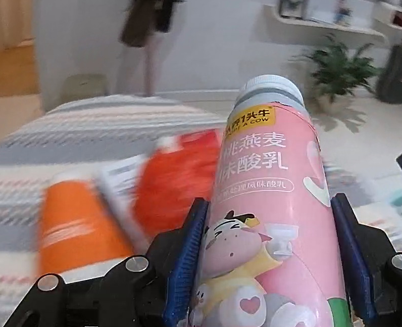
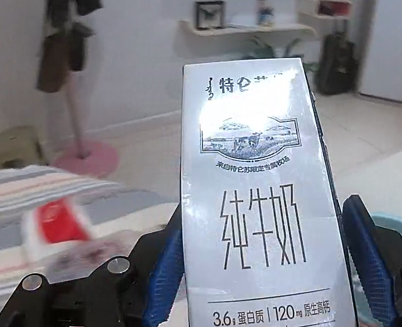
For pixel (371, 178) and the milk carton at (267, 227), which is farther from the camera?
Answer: Pixel (371, 178) is further.
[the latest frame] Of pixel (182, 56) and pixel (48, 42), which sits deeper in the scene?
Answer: Pixel (182, 56) is the farther one.
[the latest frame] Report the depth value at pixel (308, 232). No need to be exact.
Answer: It's about 10 cm away.
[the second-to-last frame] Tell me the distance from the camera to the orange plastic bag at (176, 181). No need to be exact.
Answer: 24 cm or so.
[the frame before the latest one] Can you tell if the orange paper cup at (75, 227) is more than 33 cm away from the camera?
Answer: No
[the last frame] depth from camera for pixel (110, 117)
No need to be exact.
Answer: Maybe 184 cm.
